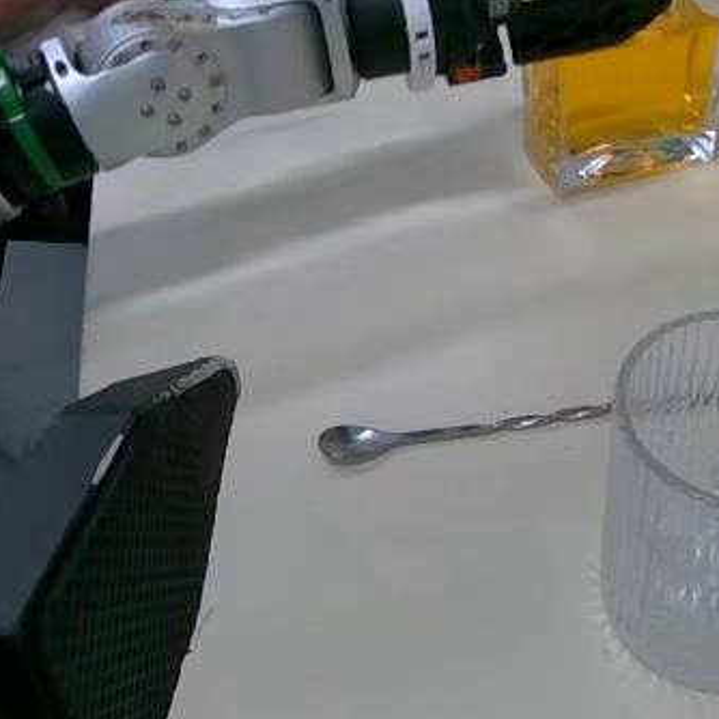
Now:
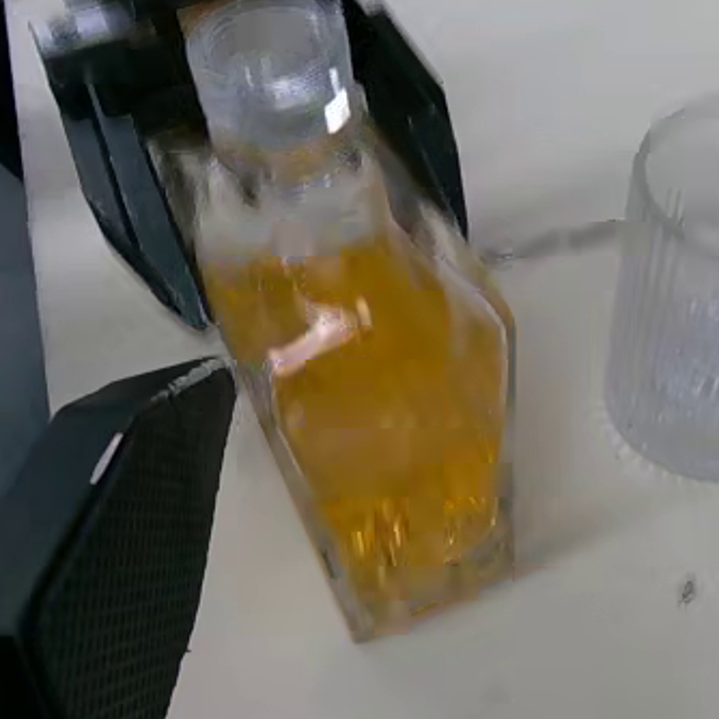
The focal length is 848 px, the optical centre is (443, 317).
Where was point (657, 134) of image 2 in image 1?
[648, 345]
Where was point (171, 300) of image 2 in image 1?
hidden
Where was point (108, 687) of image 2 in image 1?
on the gripper
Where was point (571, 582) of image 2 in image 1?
out of view
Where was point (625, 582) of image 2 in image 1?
out of view
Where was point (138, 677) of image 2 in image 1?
on the gripper
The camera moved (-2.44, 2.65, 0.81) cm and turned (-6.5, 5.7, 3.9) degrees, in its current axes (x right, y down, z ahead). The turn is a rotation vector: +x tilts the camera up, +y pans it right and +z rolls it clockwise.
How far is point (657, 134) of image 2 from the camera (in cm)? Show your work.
Same point in image 1: (648, 345)
Lens distortion: small
With the camera's turn undone = (648, 345) rotated by (6.5, -5.7, -3.9) degrees = (559, 238)
Disparity in y = 238 − 134 = 104 px
Pixels from centre = 238 − 317 = -79 px
Depth = (focal length × move down − pixels from centre × move ahead) / disparity = (848 × 2.65 − (-79) × 0.81) / 104 = (2247.2 − (-63.99)) / 104 = 2311.19 / 104 = 22.2 cm
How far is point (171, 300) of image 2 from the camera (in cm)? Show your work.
Same point in image 1: hidden, so can't triangulate
Depth ≈ 17.2 cm
